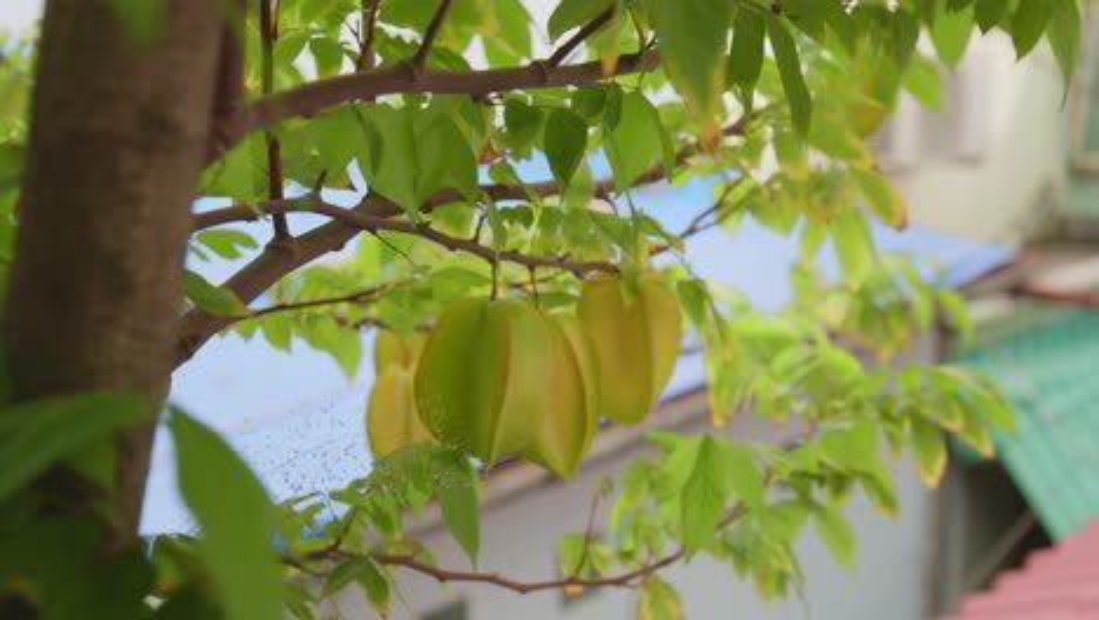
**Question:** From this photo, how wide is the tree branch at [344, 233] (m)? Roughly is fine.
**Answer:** 0.02 metres

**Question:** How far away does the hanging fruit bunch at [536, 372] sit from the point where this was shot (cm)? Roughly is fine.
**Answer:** 121 centimetres

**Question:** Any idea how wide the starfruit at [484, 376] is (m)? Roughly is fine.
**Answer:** 0.08 metres

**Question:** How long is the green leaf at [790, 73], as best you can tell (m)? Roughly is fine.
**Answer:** 0.06 metres

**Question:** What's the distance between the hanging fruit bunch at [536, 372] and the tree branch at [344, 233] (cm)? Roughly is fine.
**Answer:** 15 centimetres

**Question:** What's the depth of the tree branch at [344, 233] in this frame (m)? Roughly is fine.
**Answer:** 1.21 metres

